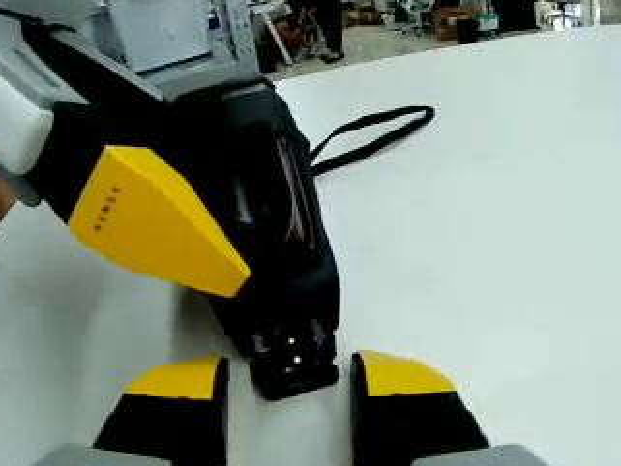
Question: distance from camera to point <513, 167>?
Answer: Depth: 22.2 cm.

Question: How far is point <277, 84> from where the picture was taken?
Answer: 48.2 cm, roughly.

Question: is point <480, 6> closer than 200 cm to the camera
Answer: no

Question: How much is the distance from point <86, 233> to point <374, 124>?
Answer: 25.7 cm or so.

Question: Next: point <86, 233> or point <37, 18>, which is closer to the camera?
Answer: Point <86, 233>, I think.

